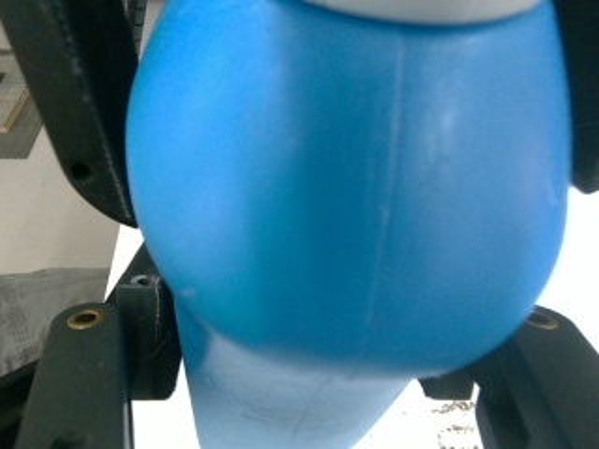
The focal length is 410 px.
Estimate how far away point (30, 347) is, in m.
0.396
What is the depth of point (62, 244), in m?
1.127
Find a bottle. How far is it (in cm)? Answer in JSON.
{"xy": [347, 135], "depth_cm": 4.6}
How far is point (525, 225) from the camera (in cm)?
5.2
